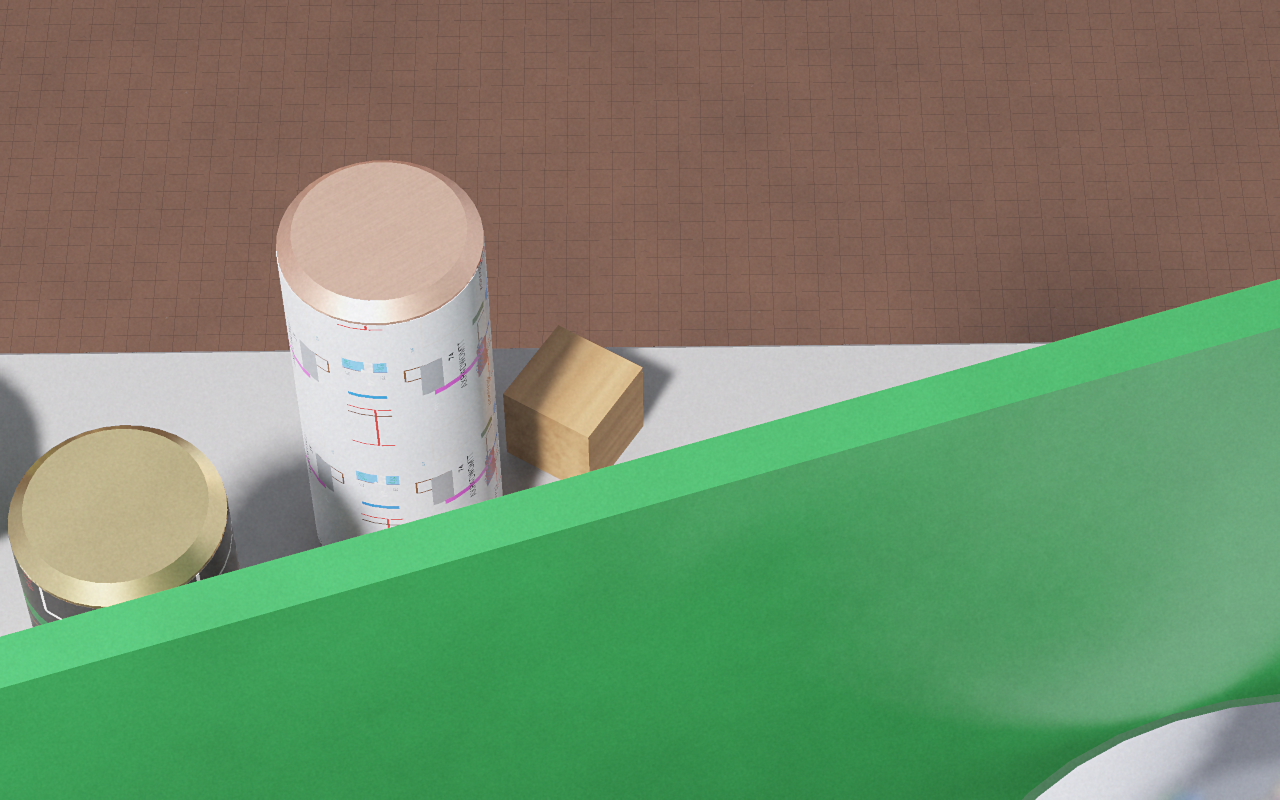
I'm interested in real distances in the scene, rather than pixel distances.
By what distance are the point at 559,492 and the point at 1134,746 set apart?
0.707 feet

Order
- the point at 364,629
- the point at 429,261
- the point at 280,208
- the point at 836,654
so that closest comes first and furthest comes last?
the point at 364,629 < the point at 836,654 < the point at 429,261 < the point at 280,208

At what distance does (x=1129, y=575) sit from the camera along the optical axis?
2.847ft

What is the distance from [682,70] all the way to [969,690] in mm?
1386

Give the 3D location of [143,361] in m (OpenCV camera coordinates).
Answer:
(-0.146, -0.011, 1.074)

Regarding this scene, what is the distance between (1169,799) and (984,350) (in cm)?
18.6

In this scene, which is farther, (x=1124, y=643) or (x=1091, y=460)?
(x=1124, y=643)

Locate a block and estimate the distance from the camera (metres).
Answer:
(573, 406), 1.028 metres

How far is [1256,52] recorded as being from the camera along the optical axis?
7.378 ft

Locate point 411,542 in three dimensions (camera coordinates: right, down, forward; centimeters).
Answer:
(-4.8, 3.0, 77.1)

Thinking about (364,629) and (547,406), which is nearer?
(364,629)

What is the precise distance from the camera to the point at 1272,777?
3.069 feet

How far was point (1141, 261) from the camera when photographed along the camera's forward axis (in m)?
2.15

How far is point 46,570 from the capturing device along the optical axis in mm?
873

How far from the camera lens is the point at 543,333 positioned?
6.982 ft

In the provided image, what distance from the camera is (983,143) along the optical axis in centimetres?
220.9

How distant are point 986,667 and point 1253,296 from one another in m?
0.12

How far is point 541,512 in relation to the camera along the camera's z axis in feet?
2.54
